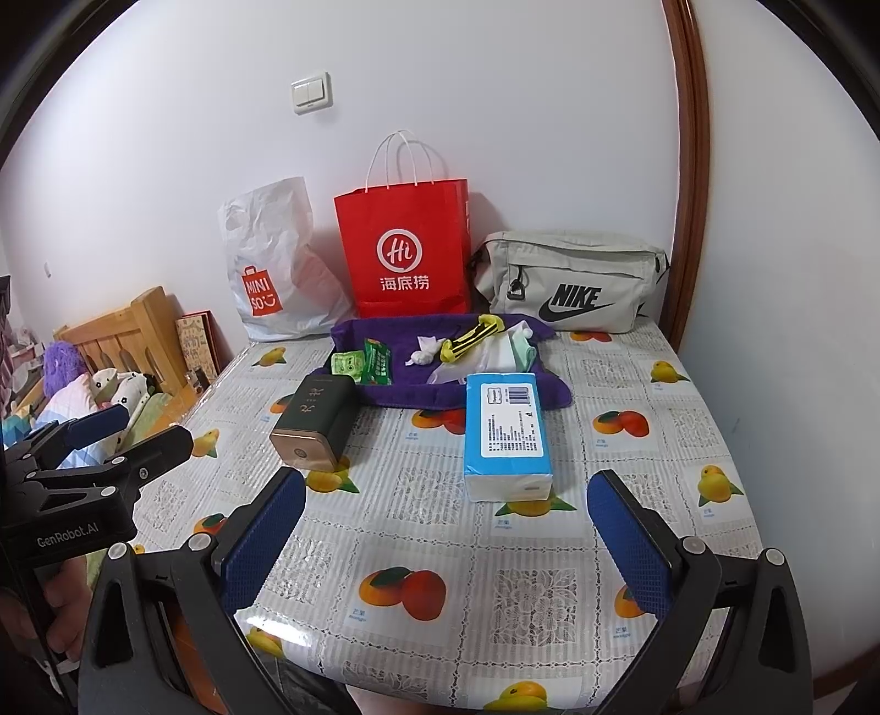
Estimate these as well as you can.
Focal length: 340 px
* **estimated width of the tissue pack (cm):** 8.6
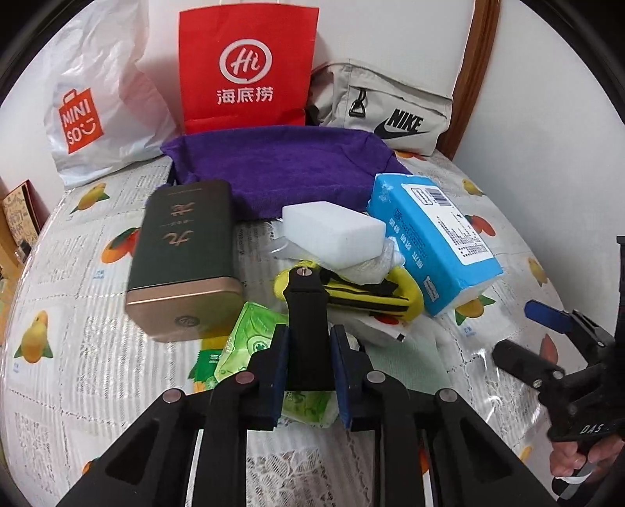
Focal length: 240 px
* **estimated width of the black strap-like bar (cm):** 2.0
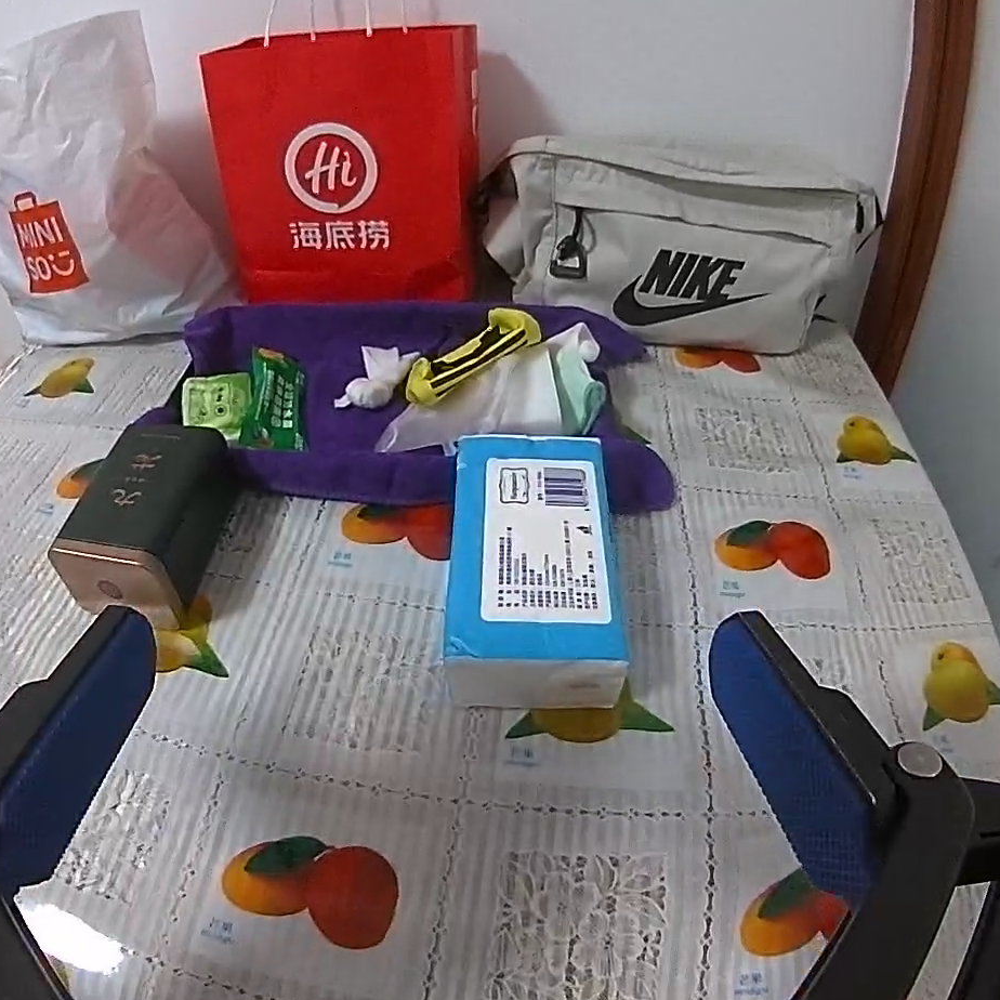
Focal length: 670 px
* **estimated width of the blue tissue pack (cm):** 8.8
